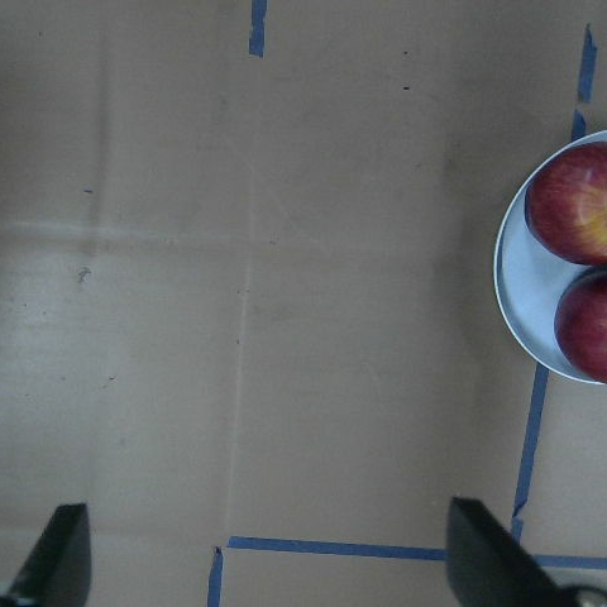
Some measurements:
Prompt: How much lateral travel brings the tool tip in line with the apple seen at x=574, y=196?
Response: Roughly 20.2 centimeters to the right for the apple seen at x=574, y=196.

Prompt: Up or down, in the image from the gripper's camera, to point the fingers at the apple seen at x=574, y=196?
Response: Direction: up.

Prompt: What is the projected distance from the fingertips to the apple seen at x=574, y=196 along the approach direction?
Response: 21.1 centimeters from the fingertips.

